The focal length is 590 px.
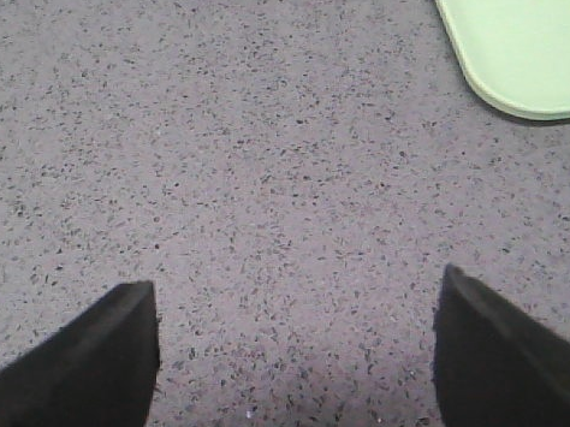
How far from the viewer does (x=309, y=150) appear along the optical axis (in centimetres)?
28.4

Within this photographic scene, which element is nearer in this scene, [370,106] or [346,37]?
[370,106]

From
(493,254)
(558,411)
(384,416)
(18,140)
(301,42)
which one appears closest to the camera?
(558,411)

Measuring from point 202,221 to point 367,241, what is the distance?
7.4cm

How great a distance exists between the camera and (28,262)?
0.256 metres

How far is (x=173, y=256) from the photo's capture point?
0.840 feet

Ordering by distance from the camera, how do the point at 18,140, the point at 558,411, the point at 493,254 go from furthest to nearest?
the point at 18,140 → the point at 493,254 → the point at 558,411

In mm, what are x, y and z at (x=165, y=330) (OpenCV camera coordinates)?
(-48, 46, 239)

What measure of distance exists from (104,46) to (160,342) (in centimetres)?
17.3

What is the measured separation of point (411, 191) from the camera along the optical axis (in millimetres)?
272

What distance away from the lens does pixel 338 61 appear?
0.314 meters

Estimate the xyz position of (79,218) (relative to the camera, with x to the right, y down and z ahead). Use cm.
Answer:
(-9.2, 0.2, 26.6)

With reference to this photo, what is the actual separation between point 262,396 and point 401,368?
0.054 meters

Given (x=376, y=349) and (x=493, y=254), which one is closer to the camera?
(x=376, y=349)

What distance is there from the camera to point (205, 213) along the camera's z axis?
0.875ft

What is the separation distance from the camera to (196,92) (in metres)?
0.304

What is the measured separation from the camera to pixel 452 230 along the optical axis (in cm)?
26.2

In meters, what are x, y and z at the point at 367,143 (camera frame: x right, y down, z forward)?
(0.040, -0.034, 0.286)

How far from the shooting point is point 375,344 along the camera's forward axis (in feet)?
0.774

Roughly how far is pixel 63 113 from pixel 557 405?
0.904ft

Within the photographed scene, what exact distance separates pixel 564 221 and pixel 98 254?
20.6 centimetres

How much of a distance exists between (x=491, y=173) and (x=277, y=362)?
13.4 centimetres

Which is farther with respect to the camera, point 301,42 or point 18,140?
point 301,42
